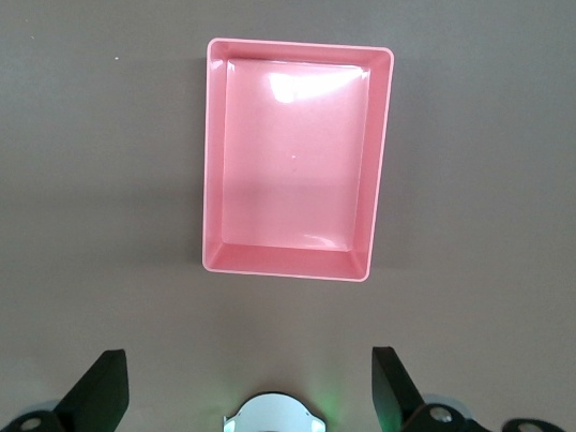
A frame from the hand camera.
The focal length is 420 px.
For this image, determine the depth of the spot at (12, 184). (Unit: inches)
26.6 inches
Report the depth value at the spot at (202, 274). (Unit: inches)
28.0 inches
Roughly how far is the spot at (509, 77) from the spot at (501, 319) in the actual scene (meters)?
0.402 meters
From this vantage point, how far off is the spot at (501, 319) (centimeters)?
72.4 centimeters
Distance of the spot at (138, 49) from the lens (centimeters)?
61.8 centimeters
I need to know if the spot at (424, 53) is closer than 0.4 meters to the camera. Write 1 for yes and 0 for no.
0
